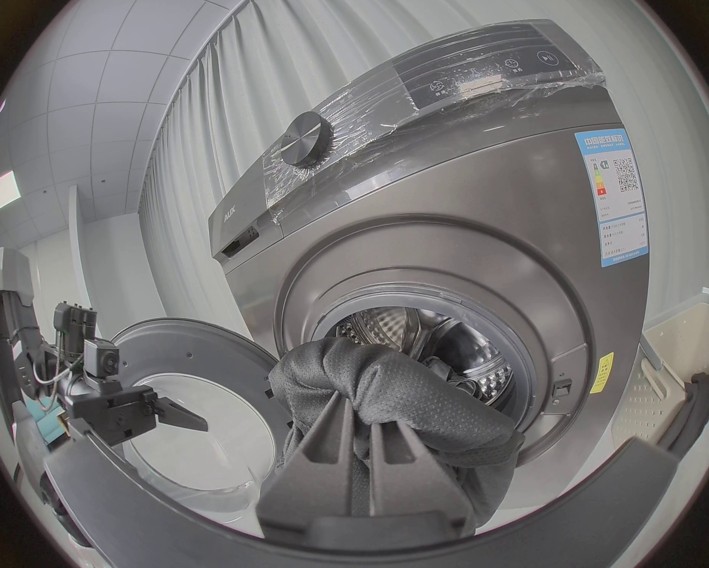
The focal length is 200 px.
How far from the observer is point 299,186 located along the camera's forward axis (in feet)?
0.633

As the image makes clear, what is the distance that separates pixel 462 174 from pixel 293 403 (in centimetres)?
18.8

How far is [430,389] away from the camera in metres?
0.063

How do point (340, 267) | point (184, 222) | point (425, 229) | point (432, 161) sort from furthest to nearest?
1. point (184, 222)
2. point (340, 267)
3. point (425, 229)
4. point (432, 161)

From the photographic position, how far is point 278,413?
294 mm

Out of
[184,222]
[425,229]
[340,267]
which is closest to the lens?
[425,229]

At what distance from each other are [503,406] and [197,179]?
6.213ft

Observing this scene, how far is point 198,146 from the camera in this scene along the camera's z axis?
1.016 metres

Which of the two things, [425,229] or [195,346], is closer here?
[425,229]

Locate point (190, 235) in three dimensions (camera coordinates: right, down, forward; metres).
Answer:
(-1.375, -0.407, 1.343)

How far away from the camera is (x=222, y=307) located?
140.3cm

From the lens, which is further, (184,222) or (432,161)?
(184,222)

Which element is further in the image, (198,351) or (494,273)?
(198,351)

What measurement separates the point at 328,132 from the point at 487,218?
0.162 metres

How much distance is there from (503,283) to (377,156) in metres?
0.156

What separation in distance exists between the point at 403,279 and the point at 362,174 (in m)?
0.108

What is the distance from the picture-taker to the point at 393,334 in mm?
566

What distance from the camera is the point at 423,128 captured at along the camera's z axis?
0.126 metres

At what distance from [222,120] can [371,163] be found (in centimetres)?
143.9

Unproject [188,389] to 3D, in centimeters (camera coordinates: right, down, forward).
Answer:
(-26.8, 17.1, 23.7)

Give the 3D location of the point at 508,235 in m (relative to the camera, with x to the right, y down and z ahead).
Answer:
(0.123, -0.039, 0.130)

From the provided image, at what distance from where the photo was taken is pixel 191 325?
25.6 centimetres

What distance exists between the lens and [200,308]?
1628 mm
